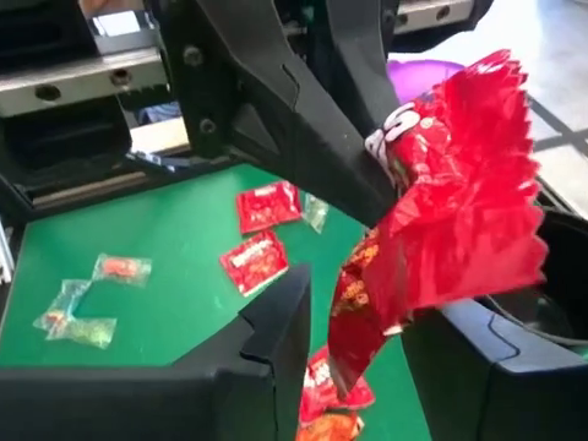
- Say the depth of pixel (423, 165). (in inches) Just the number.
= 3.0
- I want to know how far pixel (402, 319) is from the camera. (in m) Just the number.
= 0.071
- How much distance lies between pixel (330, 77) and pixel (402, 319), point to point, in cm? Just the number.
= 7.6
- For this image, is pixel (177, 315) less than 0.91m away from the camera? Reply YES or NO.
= YES
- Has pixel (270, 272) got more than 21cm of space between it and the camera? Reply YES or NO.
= YES
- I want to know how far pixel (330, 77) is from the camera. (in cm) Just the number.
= 11.7
